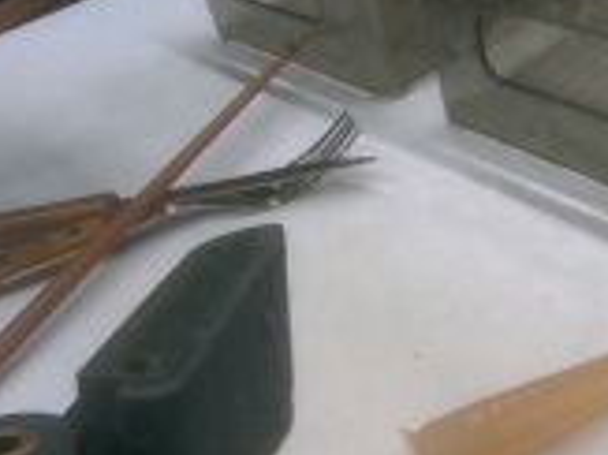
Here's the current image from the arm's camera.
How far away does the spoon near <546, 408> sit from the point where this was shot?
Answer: 0.200 metres.
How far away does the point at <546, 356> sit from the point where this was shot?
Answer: 0.230 metres.
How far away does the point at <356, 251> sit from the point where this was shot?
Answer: 0.291 metres.
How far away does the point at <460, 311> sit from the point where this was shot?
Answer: 0.254 metres.
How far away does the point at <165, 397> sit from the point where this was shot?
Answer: 0.068 metres.
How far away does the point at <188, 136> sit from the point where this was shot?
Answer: 0.390 metres.
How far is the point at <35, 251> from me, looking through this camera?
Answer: 0.325 metres.
